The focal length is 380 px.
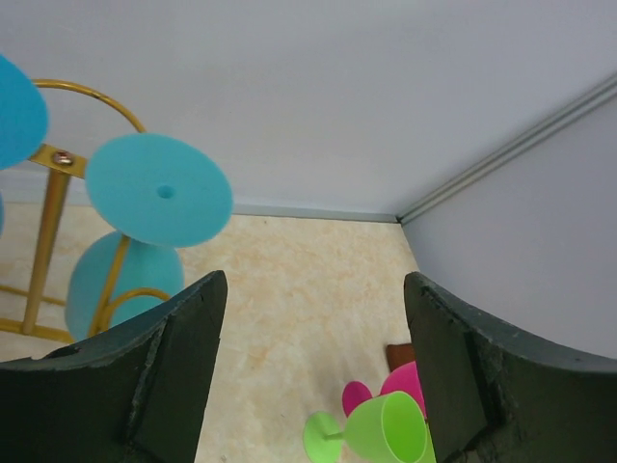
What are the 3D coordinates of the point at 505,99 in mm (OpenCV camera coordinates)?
(352, -242, 684)

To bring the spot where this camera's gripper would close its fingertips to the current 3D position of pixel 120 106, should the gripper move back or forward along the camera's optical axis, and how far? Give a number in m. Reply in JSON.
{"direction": "forward", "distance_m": 0.065}

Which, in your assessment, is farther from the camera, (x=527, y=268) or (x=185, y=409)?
(x=527, y=268)

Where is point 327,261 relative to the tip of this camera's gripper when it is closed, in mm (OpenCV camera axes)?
(27, 41, 620)

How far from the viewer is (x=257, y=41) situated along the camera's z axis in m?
0.415

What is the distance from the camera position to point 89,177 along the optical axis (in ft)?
0.585

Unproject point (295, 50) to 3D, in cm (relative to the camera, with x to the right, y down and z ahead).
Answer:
(-2.1, -21.4, 44.2)

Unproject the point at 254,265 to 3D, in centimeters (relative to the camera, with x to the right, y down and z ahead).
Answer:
(-10.2, 5.8, 64.9)

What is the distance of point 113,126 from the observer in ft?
1.515

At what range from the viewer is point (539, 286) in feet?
2.694

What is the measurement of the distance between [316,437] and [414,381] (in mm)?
173

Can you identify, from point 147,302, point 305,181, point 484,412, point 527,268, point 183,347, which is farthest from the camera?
point 527,268

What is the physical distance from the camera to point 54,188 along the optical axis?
19.3cm

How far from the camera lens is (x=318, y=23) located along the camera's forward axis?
418 millimetres

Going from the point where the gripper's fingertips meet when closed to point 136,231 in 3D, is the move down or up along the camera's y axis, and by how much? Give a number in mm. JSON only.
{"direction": "up", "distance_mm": 20}

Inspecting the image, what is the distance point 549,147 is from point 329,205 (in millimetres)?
496

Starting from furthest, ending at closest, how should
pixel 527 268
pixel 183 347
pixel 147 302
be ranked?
1. pixel 527 268
2. pixel 147 302
3. pixel 183 347

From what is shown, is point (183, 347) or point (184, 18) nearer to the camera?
point (183, 347)

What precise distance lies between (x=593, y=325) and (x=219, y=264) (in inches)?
29.20

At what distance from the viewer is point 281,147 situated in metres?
0.606

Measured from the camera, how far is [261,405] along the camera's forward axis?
21.32 inches

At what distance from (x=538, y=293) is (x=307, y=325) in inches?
20.97

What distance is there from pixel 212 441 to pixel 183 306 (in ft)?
1.494

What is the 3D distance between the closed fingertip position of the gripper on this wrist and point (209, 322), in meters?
0.044

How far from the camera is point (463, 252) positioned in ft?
3.107

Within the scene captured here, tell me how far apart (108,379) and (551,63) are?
0.772 metres
